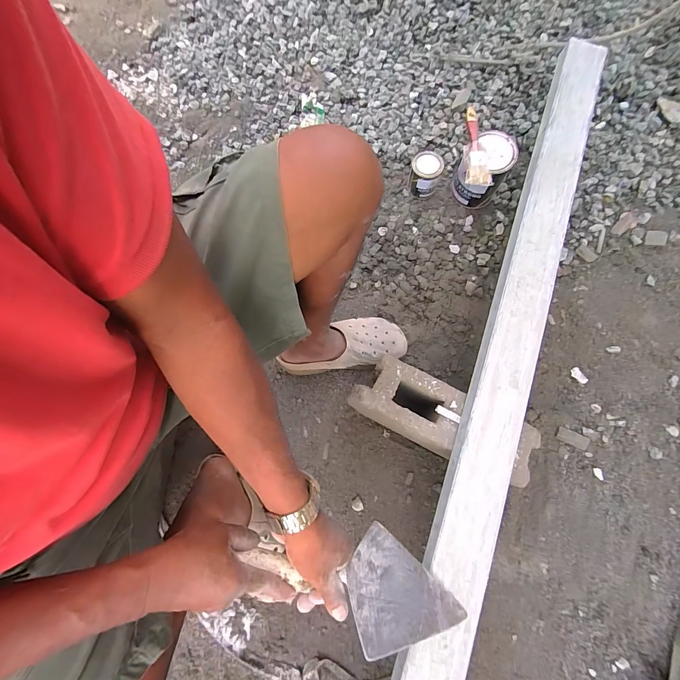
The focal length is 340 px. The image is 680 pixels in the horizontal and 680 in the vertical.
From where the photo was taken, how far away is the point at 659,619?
1.972ft

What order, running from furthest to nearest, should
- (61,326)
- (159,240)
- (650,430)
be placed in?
(650,430), (159,240), (61,326)

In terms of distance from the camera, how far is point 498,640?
619mm

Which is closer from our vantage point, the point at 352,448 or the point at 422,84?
the point at 352,448

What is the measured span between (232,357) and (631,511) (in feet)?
2.655

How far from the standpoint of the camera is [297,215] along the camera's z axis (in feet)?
1.126

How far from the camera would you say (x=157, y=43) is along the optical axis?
101.9cm

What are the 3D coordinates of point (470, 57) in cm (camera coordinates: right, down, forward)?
(36.8, -79.8, 96.1)

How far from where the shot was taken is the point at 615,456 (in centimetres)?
69.6

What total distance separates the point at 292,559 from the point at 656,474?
29.56 inches

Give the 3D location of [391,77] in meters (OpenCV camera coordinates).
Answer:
(0.150, -0.762, 0.989)

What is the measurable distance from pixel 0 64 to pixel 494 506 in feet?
1.970

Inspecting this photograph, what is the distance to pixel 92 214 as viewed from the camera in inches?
6.83

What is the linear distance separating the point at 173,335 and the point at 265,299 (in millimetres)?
153

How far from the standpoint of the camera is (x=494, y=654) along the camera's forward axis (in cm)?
61.4

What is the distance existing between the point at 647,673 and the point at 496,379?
0.627 meters

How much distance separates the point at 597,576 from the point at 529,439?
334 millimetres

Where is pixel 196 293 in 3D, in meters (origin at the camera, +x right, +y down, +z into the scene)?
(-0.113, -0.037, 0.269)

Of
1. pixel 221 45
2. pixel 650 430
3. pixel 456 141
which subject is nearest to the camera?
pixel 650 430

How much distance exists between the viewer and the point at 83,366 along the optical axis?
21.1 centimetres

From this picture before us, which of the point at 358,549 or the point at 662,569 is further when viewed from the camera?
the point at 662,569

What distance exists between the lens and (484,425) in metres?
0.505

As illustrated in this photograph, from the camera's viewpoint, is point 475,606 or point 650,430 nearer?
point 475,606
